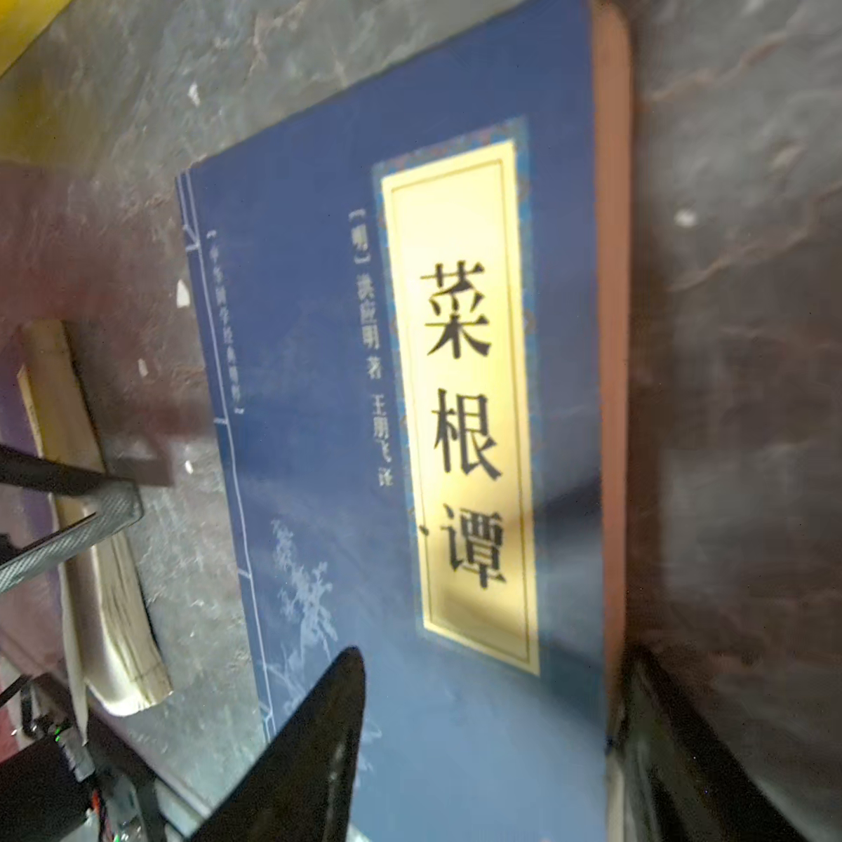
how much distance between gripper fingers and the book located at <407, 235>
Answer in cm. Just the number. 8.3
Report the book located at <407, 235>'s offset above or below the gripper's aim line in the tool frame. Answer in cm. up 7.5
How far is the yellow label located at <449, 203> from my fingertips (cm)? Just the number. 8.5
